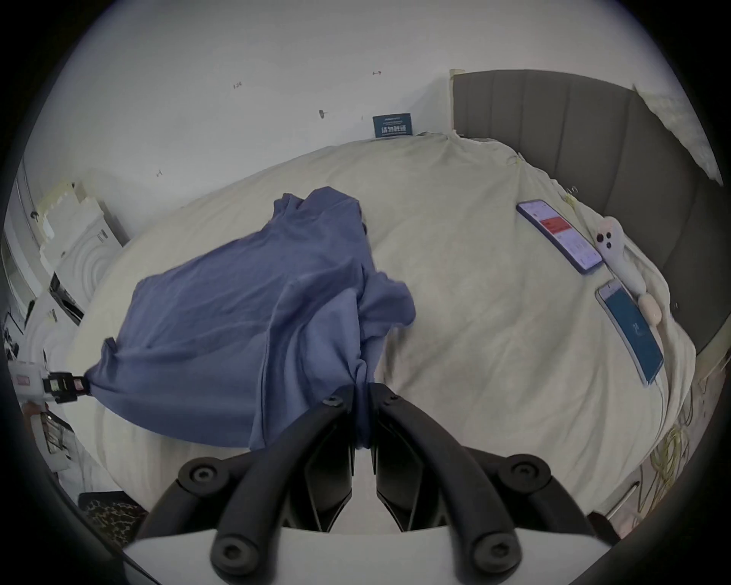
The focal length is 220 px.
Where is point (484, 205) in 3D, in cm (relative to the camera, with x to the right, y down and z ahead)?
(19.2, -14.3, 29.8)

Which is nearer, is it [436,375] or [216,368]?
[436,375]

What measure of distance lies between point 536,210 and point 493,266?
18.0 cm

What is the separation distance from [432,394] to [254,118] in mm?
1175

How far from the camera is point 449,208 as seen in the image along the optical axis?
1.004 feet

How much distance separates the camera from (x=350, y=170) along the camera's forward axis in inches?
19.69

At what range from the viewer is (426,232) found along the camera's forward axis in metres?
0.280

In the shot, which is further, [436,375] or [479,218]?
[479,218]

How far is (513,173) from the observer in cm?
35.7

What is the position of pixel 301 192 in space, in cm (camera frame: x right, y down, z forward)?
(-15.0, -23.3, 45.4)

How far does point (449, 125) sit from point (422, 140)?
0.383m

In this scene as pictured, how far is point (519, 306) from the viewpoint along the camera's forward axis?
189 mm

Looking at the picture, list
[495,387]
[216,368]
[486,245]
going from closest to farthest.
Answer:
[495,387]
[216,368]
[486,245]

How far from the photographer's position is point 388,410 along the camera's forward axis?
77mm

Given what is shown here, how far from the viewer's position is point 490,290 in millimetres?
208

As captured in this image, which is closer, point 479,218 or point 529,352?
point 529,352

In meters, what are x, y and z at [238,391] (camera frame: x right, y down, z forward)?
(-0.123, 0.095, 0.172)

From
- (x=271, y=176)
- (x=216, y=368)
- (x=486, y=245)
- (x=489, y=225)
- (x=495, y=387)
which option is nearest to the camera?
(x=495, y=387)

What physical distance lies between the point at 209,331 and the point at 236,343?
49 mm

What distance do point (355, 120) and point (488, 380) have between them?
1.072 m

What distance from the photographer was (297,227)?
30.2cm

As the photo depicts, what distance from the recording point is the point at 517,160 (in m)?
0.385

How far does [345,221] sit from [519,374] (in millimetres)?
272
